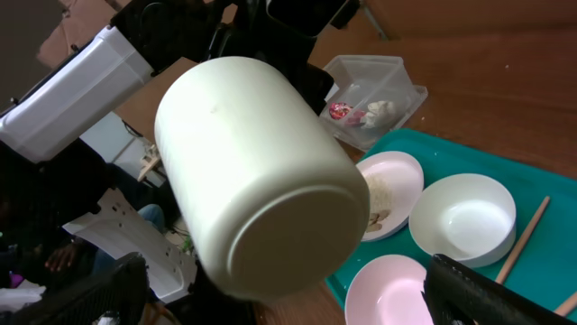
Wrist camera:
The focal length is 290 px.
Query: Gripper-to-teal tray at 542,279 alignment offset, please.
(A) left: 10.2 inches, then up: 6.3 inches
(B) right: 10.2 inches, then up: 6.3 inches
(C) right: 10.2 inches, then down: 6.3 inches
(D) left: 10.2 inches, then down: 6.3 inches
Result: C
Query: How far to go forward till I'm level with the teal tray at 542,279?
(A) 26.0 inches
(B) 15.8 inches
(C) 5.9 inches
(D) 9.6 inches
Result: C
